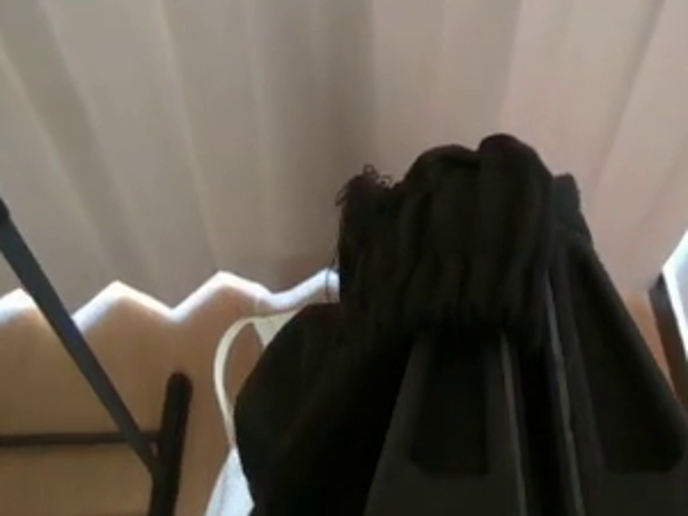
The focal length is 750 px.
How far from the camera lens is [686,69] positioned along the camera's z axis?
1047 millimetres

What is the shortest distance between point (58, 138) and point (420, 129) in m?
0.56

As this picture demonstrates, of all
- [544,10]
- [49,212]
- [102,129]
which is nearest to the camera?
[544,10]

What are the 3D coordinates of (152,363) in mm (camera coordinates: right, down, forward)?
(-356, 202, 1481)

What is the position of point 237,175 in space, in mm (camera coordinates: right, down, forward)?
(-169, -134, 1267)

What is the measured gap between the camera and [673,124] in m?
1.14

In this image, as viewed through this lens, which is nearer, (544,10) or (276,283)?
(544,10)

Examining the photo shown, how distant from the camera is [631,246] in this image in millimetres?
1412

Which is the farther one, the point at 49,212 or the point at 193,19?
the point at 49,212

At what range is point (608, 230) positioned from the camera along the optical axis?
1.36 metres

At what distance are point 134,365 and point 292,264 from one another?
0.35m

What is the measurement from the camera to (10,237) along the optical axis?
2.425ft

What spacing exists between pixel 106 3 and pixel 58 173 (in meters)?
0.38

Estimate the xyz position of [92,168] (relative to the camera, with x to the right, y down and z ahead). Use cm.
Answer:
(-38.7, -13.9, 124.6)

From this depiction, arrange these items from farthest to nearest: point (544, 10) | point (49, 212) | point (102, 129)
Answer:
1. point (49, 212)
2. point (102, 129)
3. point (544, 10)

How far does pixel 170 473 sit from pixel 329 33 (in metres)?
0.79

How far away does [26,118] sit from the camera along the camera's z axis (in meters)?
1.20

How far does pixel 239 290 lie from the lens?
5.168 feet

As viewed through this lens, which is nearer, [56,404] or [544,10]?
[544,10]

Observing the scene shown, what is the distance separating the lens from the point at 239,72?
1068 mm

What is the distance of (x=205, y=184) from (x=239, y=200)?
0.06 metres

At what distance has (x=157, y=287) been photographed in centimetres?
149.0

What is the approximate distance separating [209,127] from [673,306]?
94.9 centimetres
